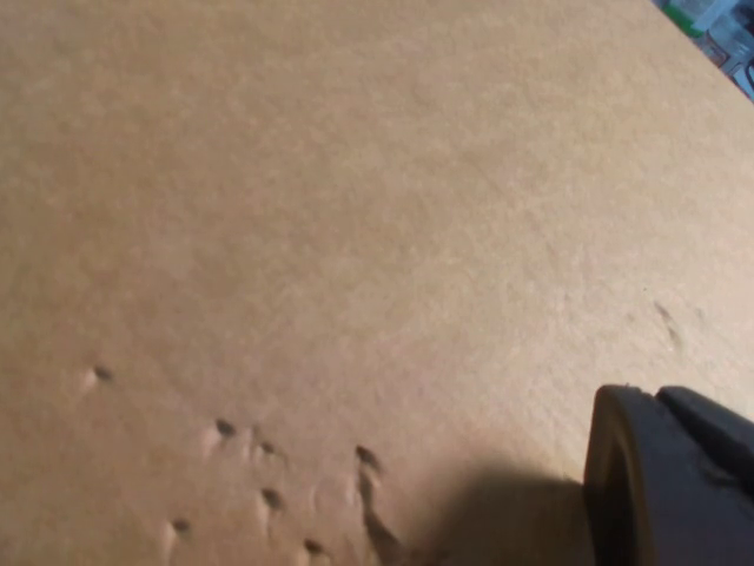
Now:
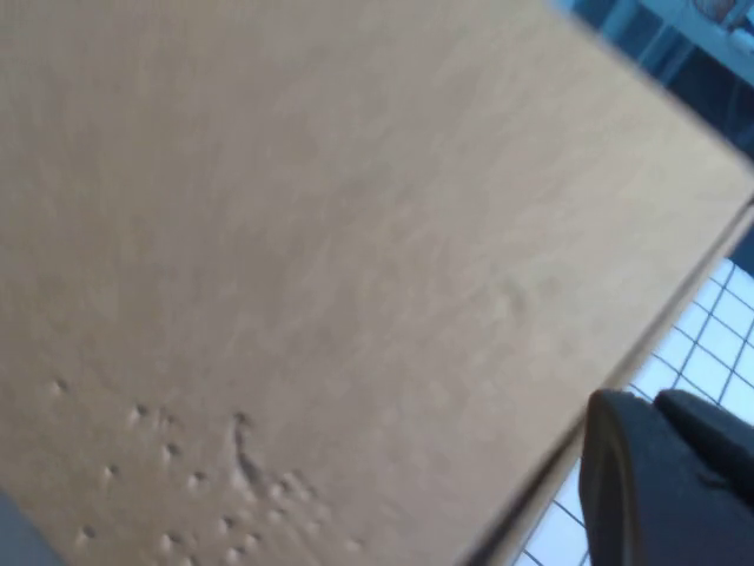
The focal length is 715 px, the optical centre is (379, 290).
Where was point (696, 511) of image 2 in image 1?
on the gripper
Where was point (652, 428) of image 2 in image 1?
on the gripper
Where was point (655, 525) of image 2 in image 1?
on the gripper
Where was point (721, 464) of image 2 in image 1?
on the gripper
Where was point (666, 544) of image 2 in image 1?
on the gripper
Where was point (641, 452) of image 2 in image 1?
on the gripper
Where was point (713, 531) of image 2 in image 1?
on the gripper
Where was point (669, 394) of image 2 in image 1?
on the gripper
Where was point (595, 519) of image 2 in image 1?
on the gripper
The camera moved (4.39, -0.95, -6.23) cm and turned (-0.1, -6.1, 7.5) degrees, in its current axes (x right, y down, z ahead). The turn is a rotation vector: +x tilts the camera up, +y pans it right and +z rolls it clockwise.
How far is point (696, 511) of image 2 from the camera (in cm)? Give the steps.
Match in image 1: it moves with the camera, so can't triangulate
Depth by eye ≈ 8.0 cm
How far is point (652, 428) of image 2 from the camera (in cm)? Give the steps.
Match in image 1: it moves with the camera, so can't triangulate
Depth by eye ≈ 10.0 cm
